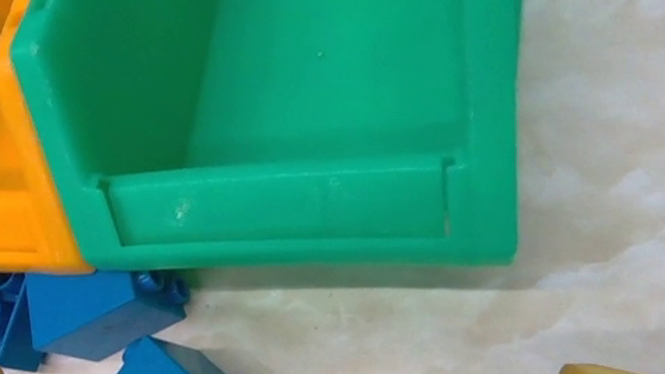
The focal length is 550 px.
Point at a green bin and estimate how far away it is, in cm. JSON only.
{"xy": [265, 52], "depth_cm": 21.9}
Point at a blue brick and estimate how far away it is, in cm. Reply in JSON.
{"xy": [84, 315], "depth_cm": 17.0}
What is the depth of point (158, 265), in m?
0.159
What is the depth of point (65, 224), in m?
0.162
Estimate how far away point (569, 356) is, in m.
0.146
